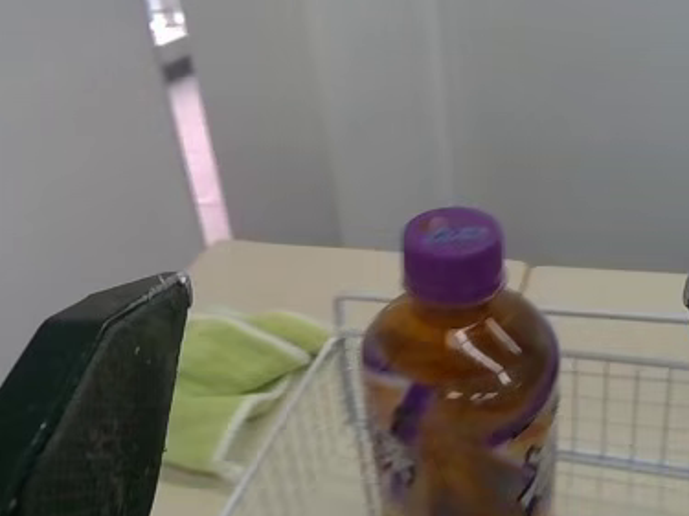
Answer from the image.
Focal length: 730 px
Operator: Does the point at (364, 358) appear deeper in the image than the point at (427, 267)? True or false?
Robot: true
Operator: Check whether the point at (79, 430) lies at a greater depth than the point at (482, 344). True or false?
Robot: false
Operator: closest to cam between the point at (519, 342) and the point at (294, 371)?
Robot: point at (519, 342)
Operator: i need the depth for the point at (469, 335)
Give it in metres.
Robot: 0.209
